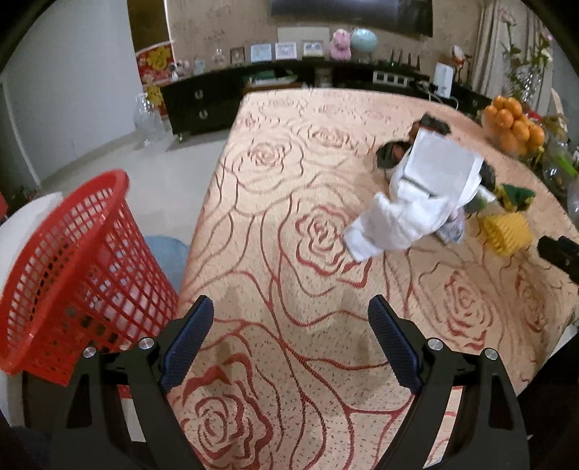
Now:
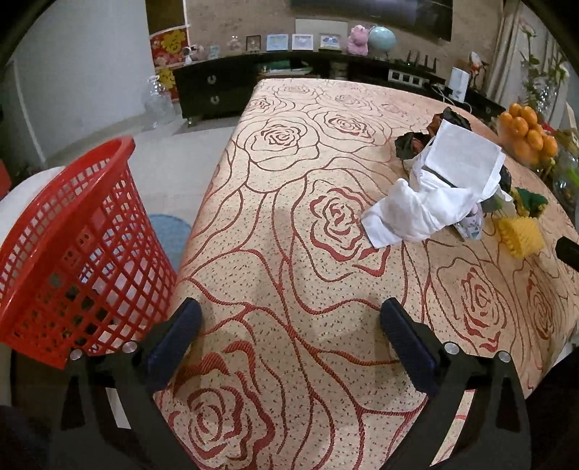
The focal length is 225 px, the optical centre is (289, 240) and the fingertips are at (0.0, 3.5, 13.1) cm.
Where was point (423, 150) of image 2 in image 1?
[401, 161]
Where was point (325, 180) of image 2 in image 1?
[309, 198]
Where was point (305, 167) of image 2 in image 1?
[290, 186]
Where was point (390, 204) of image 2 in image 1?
[370, 218]
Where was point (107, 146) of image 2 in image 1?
[102, 178]
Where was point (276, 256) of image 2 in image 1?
[265, 276]
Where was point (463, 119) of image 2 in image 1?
[442, 122]
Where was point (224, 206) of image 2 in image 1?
[216, 231]
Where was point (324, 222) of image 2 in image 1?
[309, 240]
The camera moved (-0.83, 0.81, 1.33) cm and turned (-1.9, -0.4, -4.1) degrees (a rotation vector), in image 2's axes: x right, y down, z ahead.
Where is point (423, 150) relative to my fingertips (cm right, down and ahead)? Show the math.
Same point in image 1: (401, 161)
Lens distortion: too large to triangulate
Estimated depth ≈ 14.5 cm
Right of the camera ≈ 10.7 cm
Down from the camera ≈ -7.2 cm
Offset = (right, down, depth) − fingertips = (10.7, -7.2, 14.5) − (0.0, 3.5, 13.1) = (10.7, -10.7, 1.4) cm
If I closed now, would that point be between the fingertips? no
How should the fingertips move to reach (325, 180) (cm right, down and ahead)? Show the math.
Same point in image 1: (309, 198)
Lens distortion: too large to triangulate
Estimated depth ≈ 18.6 cm
Right of the camera ≈ 3.1 cm
Down from the camera ≈ -5.1 cm
Offset = (right, down, depth) − fingertips = (3.1, -5.1, 18.6) − (0.0, 3.5, 13.1) = (3.1, -8.6, 5.5) cm
If I closed now, would that point be between the fingertips? no
